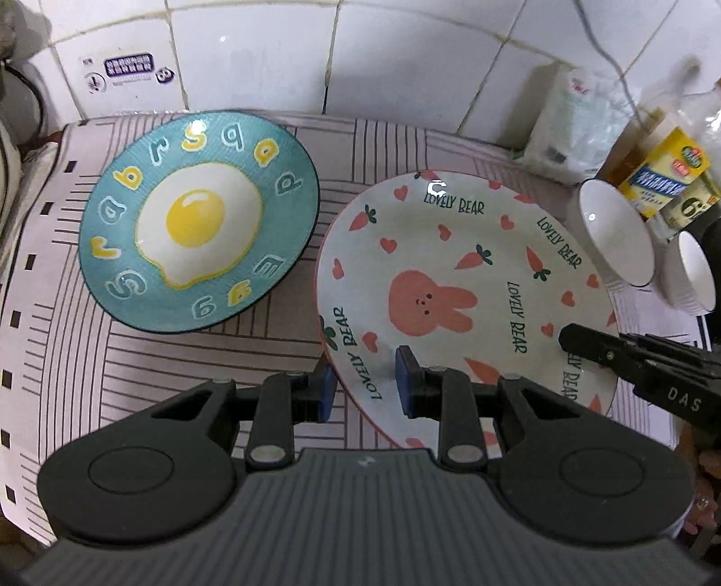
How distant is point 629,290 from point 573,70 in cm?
26.9

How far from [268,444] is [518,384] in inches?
2.71

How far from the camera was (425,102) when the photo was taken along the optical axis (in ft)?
0.97

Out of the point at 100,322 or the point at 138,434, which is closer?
the point at 138,434

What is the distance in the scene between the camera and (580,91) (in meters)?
0.23

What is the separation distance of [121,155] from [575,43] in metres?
0.43

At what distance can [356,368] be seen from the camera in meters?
0.15

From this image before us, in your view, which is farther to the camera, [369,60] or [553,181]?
[553,181]

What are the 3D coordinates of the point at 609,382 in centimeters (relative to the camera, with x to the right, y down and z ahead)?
(15.6, 6.1, 16.7)

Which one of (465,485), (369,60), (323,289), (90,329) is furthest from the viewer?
(369,60)

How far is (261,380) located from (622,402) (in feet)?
1.18

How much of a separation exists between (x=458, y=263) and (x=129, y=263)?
10.04 inches

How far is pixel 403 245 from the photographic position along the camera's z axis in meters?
0.20

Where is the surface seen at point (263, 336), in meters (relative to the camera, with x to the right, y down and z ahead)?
(-0.075, 0.036, 0.237)

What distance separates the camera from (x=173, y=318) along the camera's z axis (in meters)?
0.21

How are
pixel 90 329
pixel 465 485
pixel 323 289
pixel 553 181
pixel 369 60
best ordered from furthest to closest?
pixel 553 181 → pixel 369 60 → pixel 90 329 → pixel 323 289 → pixel 465 485

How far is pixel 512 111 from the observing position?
295 mm

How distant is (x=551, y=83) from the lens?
0.25 metres

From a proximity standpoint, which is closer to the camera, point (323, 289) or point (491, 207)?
point (323, 289)

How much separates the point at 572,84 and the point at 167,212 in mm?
394

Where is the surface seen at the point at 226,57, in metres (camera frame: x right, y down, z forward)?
(-0.127, -0.211, 0.237)

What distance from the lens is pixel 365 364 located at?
0.16 m

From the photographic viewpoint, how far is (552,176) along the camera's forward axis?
0.32 m
